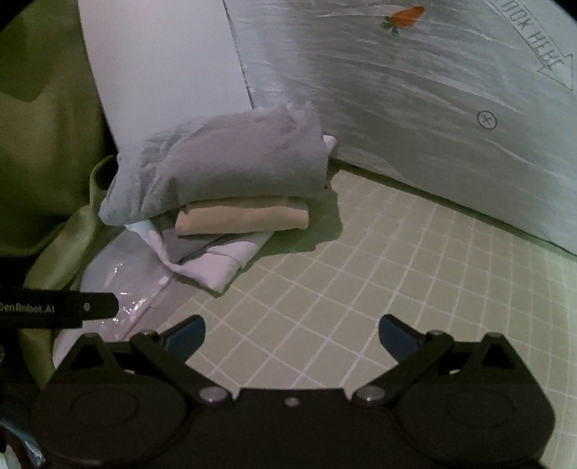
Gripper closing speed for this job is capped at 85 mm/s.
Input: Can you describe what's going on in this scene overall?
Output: A black gripper is in the foreground, facing a tan surface marked with a pale grid. A pile of soft-looking folded material, grey on top with beige beneath, sits toward the left. Behind it are a shiny silvery sheet with a printed carrot, a plain white panel and some olive-green fabric.
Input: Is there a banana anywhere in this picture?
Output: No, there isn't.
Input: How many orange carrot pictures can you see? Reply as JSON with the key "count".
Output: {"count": 1}
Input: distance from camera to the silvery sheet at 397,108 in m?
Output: 0.345 metres from the camera.
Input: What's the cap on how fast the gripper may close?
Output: The closing speed is capped at 85 mm/s.
